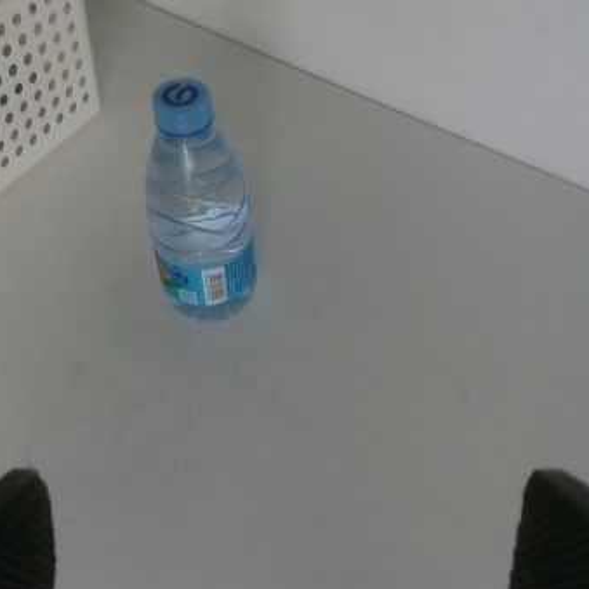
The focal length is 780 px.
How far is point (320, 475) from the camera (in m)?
0.462
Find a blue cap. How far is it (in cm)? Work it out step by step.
Position in the image: (183, 98)
Endpoints: (153, 107), (212, 107)
Size in the image = 212 − 153 = 59 px
Actual size ≈ 3.1 cm
Distance from the camera = focal length × actual size ÷ size in the image = 780 × 3.1 ÷ 59 = 41.0 cm
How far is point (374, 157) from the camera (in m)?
0.632
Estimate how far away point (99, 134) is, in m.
0.670
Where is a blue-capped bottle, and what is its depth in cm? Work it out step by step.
Position in the image: (198, 202)
Endpoints: (146, 205), (247, 192)
Size in the image = √((247 − 146)² + (205 − 192)²) = 102 px
Actual size ≈ 6.0 cm
Distance from the camera = focal length × actual size ÷ size in the image = 780 × 6.0 ÷ 102 = 45.9 cm
